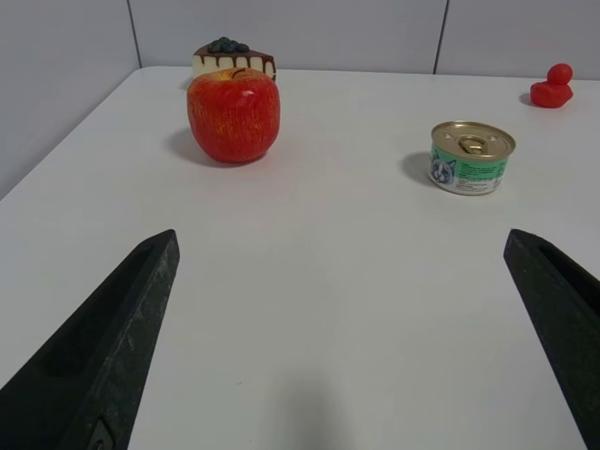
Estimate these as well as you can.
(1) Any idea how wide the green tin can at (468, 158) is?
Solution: It measures about 59 millimeters.
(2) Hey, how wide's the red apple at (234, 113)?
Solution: I'd estimate 76 millimeters.
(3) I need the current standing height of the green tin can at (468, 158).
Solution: It stands 40 millimeters high.
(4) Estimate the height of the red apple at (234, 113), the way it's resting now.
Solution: It's 74 millimeters tall.
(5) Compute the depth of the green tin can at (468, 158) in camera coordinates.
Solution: I'd estimate 347 millimeters.
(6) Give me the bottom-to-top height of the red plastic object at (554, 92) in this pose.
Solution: Its top is 39 millimeters up.
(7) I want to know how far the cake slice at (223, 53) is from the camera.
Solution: 510 millimeters or so.
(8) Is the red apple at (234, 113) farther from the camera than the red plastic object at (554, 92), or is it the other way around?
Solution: My answer is the red plastic object.
